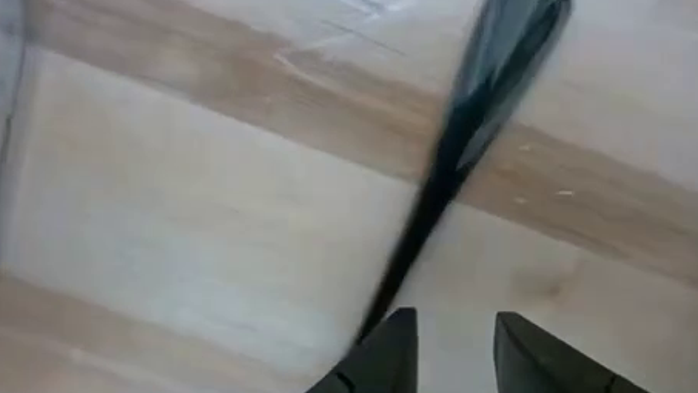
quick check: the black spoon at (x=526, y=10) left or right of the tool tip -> Right
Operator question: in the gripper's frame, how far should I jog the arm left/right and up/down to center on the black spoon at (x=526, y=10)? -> 1.3 cm right and 6.5 cm up
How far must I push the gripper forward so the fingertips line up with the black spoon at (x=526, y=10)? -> Approx. 1.7 cm
